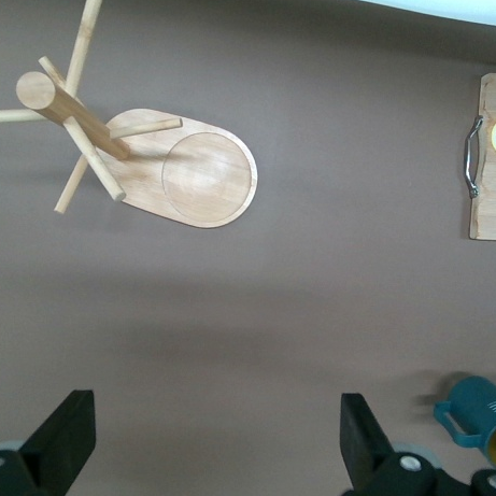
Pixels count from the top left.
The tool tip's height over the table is 42 cm.
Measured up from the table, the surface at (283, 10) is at 0 cm.
